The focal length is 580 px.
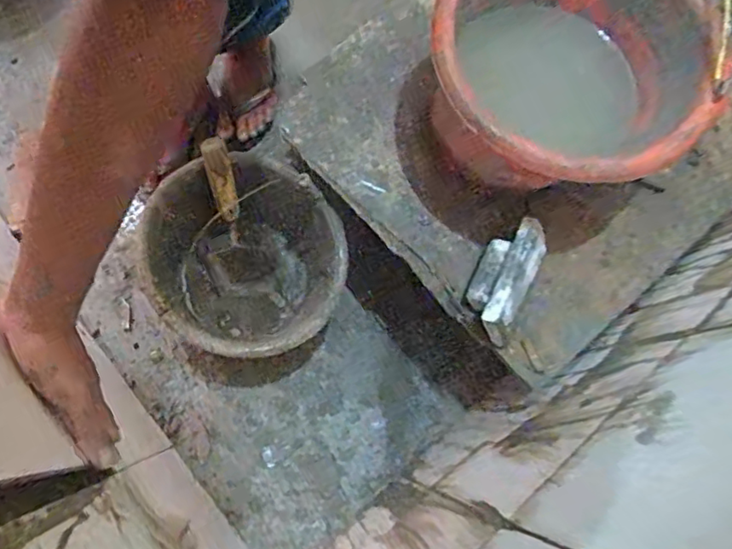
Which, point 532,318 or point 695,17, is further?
point 532,318

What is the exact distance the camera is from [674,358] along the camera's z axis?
0.62 metres

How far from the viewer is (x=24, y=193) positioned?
908 millimetres

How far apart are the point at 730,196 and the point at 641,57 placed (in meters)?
0.26

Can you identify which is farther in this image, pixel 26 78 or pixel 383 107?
pixel 26 78

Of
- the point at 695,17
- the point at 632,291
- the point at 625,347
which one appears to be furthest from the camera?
the point at 632,291

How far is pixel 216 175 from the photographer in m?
0.77

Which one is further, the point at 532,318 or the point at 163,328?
the point at 163,328

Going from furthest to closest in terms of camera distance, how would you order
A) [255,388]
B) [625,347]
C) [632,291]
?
[255,388]
[632,291]
[625,347]

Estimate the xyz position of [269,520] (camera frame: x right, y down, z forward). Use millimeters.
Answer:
(-152, 363, 869)

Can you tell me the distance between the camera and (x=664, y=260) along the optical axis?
832 mm

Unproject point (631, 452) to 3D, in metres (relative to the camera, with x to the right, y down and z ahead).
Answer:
(0.195, 0.136, 0.517)

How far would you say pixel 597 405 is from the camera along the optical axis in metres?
0.64

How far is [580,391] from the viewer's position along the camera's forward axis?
2.296 ft

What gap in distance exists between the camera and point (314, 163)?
0.76m

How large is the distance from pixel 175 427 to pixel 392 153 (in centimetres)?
51.8

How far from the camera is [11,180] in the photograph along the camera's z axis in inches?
35.84

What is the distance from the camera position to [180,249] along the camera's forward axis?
83.8 centimetres

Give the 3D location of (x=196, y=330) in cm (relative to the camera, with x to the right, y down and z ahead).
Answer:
(-22.6, 7.2, 73.0)

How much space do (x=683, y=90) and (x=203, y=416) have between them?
2.433ft

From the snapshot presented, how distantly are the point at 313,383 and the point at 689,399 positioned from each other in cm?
52.7

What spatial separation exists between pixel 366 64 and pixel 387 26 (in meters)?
0.06

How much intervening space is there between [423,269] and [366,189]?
0.407 feet
